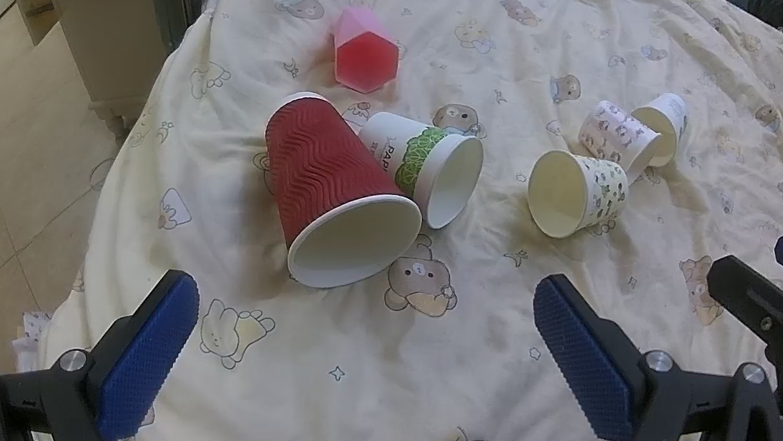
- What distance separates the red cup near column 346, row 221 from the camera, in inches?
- About 8.6in from the camera.
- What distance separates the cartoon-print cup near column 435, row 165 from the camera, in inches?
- About 10.0in from the camera.
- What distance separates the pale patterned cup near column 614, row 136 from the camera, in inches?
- About 12.6in from the camera.
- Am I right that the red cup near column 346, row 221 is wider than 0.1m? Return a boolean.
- False
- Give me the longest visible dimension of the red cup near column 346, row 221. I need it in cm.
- Maybe 12.4cm.
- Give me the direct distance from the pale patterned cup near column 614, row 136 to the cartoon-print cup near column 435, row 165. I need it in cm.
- Around 20.3cm, point to point.
